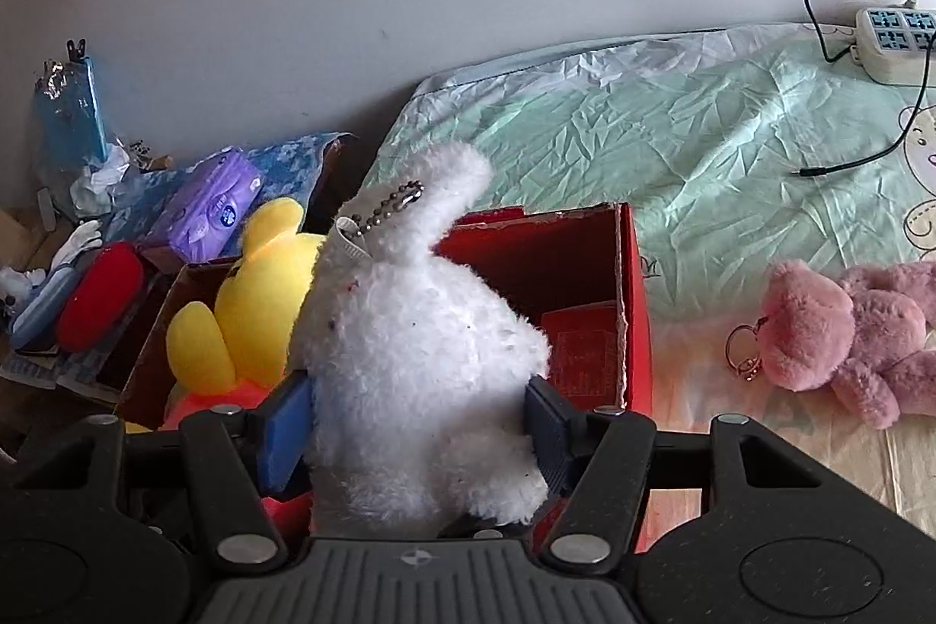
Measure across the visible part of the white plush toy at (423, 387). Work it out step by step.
Physical size ≈ 8.0 cm
Endpoints: (393, 185), (444, 526)
Size in pixels = √((444 − 393)² + (526 − 185)²) = 345 px
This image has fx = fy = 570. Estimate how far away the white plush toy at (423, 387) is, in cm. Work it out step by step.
Depth = focal length × physical size / size in pixels = 570 × 8.0 / 345 = 13.2 cm
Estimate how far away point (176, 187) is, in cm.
83.0
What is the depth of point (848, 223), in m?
0.31
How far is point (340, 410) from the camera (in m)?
0.12
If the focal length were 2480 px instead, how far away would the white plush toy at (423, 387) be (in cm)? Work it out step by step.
Depth = focal length × physical size / size in pixels = 2480 × 8.0 / 345 = 57.5 cm
